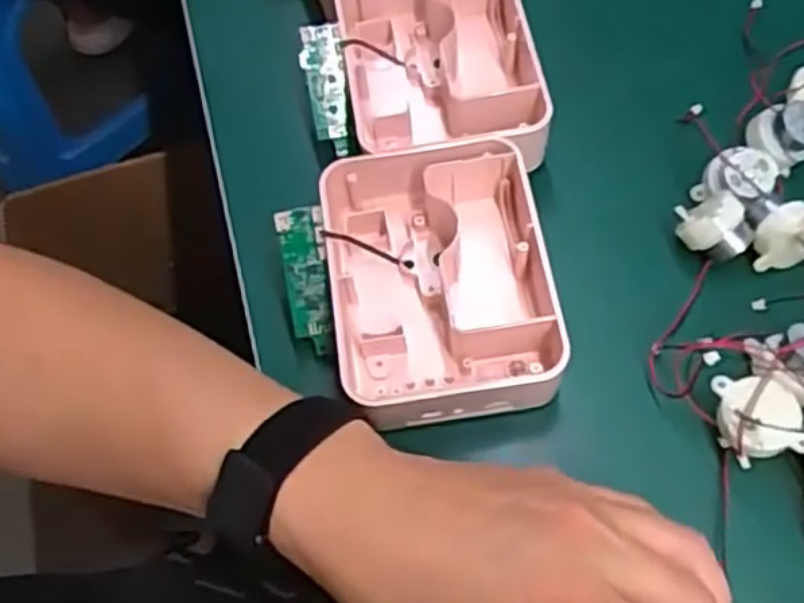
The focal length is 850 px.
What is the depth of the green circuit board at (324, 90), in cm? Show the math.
Endpoints: (315, 25), (337, 157)
Actual span ~ 7.3 cm
Apparent span = sqrt((337 - 315)**2 + (157 - 25)**2) = 134 px
Distance from the camera = focal length * actual span / apparent span = 850 * 7.3 / 134 = 46.3 cm
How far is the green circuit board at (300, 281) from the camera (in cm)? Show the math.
Endpoints: (296, 207), (318, 356)
Actual span ~ 7.2 cm
Apparent span = sqrt((318 - 296)**2 + (356 - 207)**2) = 151 px
Distance from the camera = focal length * actual span / apparent span = 850 * 7.2 / 151 = 40.5 cm
